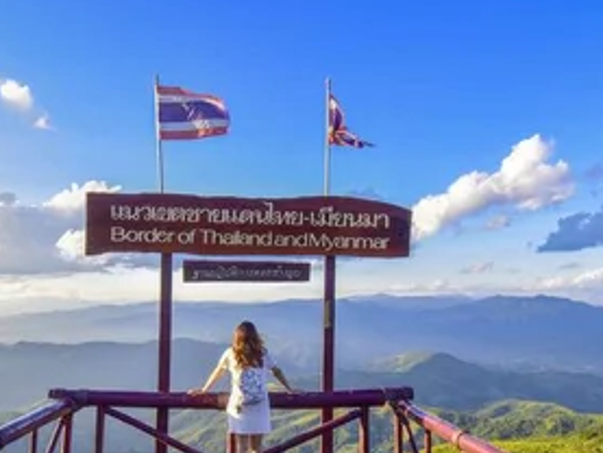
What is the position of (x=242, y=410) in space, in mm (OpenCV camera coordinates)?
(-666, 2063, 7600)

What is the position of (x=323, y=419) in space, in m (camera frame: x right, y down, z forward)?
(0.28, 2.63, 9.29)

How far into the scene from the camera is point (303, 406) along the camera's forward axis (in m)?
8.68

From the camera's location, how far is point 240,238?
9.99 metres

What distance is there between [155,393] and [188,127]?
4.08 metres

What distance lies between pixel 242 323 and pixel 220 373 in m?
0.92

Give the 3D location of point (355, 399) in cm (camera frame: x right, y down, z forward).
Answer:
(66, 216, 853)

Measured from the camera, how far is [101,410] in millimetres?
8288

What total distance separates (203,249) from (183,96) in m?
2.46

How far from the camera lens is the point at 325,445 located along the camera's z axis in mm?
9431

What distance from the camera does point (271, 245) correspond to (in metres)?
10.1

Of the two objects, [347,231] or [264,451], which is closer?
[264,451]

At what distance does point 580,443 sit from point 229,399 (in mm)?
55370

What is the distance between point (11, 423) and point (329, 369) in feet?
17.1

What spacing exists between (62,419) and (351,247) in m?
4.69

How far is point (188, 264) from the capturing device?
989 centimetres

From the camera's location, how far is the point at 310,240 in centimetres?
1014

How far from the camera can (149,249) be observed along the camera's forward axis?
975 cm

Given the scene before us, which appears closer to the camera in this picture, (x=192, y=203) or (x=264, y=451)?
(x=264, y=451)

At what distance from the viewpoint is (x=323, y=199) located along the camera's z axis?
10.3 m
